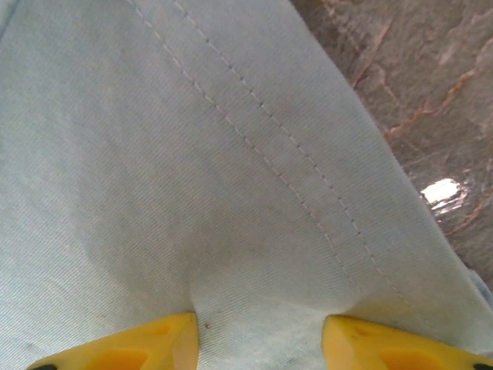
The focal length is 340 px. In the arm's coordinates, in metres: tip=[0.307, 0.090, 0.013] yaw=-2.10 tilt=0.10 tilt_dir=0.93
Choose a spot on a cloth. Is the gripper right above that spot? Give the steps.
Cloth: at (183, 158)
Going straight down, the gripper lands at: (264, 328)
Gap right in the image ≈ -0.017 m
Gap up in the image ≈ 0.049 m
Image right, in the arm's axes = (cos(yaw), sin(yaw)) = (cos(-2.10), sin(-2.10)) = (-0.505, -0.863)
Image up, in the arm's axes = (-sin(yaw), cos(yaw)) = (0.863, -0.505)
Move = gap right × image right + gap up × image up = -0.017 × (-0.505, -0.863) + 0.049 × (0.863, -0.505) = (0.051, -0.010) m
New position = tip + move = (0.307, 0.090) + (0.051, -0.010) = (0.358, 0.080) m
Length of the move = √(0.051² + (-0.010)²) = 0.052 m
Lined up (within 0.02 m)? 0.052 ≥ 0.02, so no
